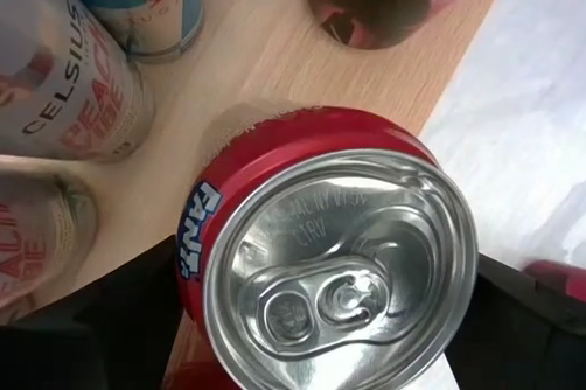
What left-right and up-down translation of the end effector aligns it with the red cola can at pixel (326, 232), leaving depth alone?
0 cm right; 2 cm up

